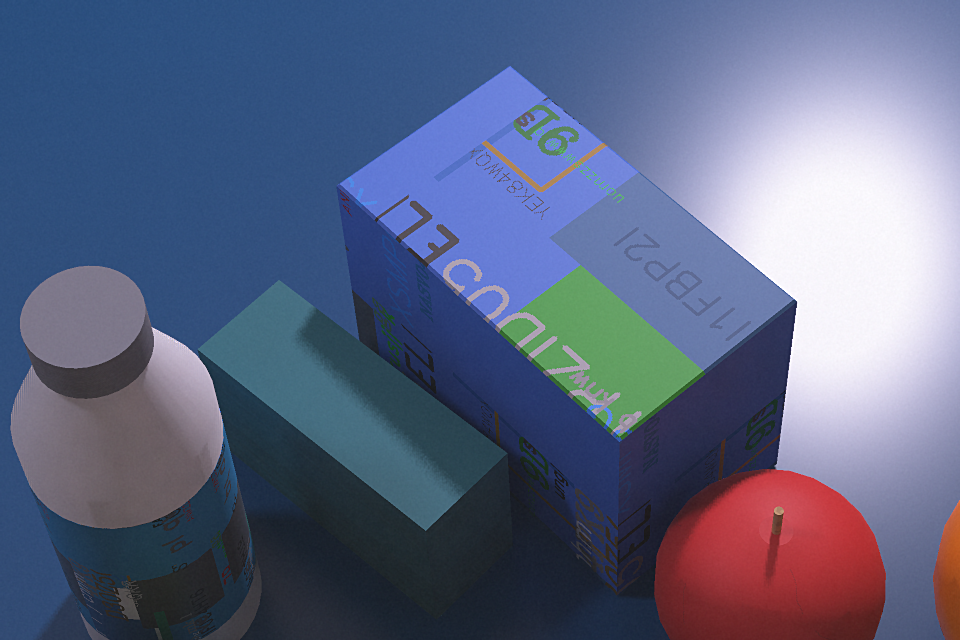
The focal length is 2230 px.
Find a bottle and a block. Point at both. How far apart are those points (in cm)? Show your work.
Bottle: pixel (131, 466), depth ≈ 54.7 cm
Block: pixel (361, 448), depth ≈ 61.0 cm
Gap across the image ≈ 5.3 cm
Depth gap = 61.0 - 54.7 = 6.3 cm
Total distance = sqrt(gap across the image^2 + depth gap^2) = sqrt(5.3^2 + 6.3^2) = 8.2 cm
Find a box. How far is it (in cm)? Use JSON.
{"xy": [568, 318], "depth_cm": 59.1}
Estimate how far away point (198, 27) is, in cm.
77.2
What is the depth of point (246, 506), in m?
0.659
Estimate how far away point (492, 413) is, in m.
0.629
